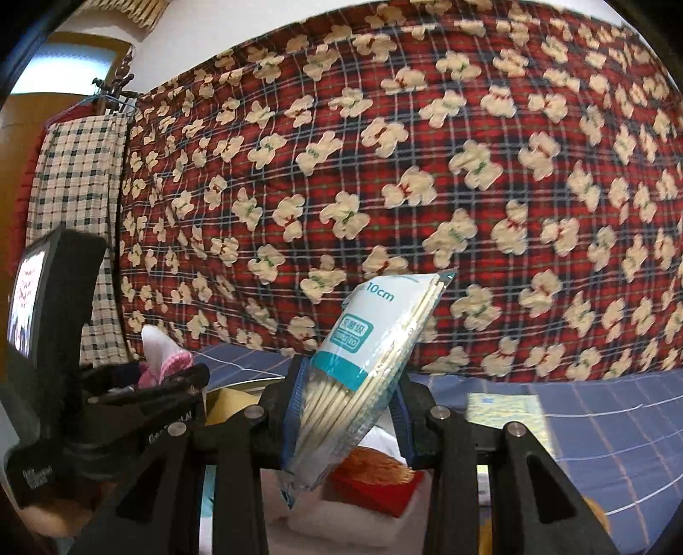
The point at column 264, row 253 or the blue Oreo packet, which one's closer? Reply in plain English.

The camera can't see the blue Oreo packet from here.

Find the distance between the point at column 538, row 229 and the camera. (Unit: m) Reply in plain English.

Measured from the camera, the point at column 538, row 229 is 0.297 m away.

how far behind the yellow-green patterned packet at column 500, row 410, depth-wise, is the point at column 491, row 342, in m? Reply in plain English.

Along the optical axis, the point at column 491, row 342 is offset behind the yellow-green patterned packet at column 500, row 410 by 0.142 m.

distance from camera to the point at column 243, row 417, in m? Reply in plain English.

The camera is separated from the point at column 243, row 417 by 0.072 m.

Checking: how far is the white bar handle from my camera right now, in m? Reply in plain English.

There isn't a white bar handle in this view.

